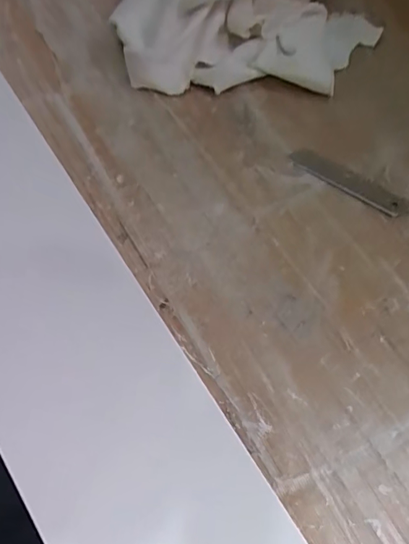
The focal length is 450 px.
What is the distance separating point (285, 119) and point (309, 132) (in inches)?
0.89

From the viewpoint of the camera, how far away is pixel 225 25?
1.403ft

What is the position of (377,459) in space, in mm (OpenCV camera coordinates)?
(110, 120, 263)

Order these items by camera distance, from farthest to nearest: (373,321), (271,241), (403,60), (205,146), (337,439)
(403,60) > (205,146) > (271,241) > (373,321) > (337,439)

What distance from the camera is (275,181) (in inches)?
15.01

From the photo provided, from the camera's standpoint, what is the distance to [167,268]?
333mm

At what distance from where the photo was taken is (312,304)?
1.054 ft

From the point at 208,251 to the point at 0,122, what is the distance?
0.189m

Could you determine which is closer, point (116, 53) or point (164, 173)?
point (164, 173)

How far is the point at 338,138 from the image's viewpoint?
15.71 inches

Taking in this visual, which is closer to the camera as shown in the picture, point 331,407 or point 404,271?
point 331,407

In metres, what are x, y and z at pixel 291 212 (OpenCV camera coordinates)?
(0.066, -0.037, 0.371)

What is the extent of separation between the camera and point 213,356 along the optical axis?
0.978 ft

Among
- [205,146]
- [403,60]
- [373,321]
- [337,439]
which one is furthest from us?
[403,60]

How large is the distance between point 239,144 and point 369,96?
0.381 feet

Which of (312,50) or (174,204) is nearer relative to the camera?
(174,204)

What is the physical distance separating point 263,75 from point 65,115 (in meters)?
0.164

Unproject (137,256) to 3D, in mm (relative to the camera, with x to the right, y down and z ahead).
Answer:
(-48, -5, 337)

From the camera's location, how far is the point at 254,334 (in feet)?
1.015

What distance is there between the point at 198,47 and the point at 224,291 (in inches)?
8.12

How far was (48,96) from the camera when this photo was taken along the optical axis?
0.417m

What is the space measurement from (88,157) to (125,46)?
9.7 centimetres

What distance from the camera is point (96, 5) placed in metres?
0.483
